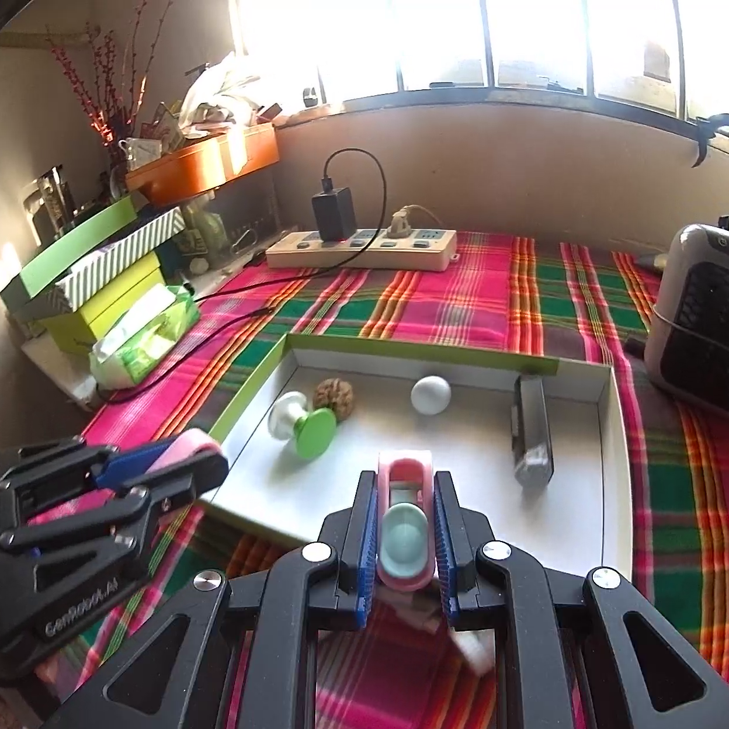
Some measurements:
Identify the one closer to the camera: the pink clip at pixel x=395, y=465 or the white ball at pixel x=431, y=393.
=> pink clip
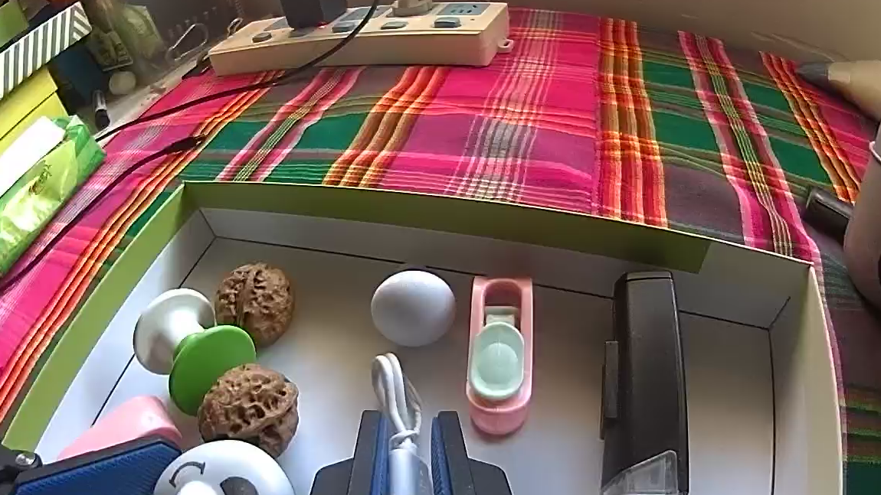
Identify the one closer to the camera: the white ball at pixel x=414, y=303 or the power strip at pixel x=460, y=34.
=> white ball
